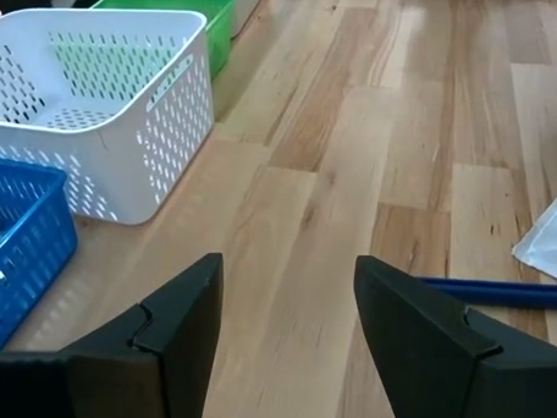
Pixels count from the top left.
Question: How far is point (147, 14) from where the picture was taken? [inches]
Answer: about 11.5 inches

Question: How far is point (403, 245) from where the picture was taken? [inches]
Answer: about 9.4 inches

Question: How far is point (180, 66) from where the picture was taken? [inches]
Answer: about 9.7 inches

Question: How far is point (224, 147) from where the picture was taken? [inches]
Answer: about 12.3 inches

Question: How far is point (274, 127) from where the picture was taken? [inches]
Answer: about 12.8 inches

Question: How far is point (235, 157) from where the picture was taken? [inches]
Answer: about 12.0 inches

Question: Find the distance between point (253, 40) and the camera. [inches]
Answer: about 17.3 inches

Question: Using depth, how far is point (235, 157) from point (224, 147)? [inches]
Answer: about 0.6 inches

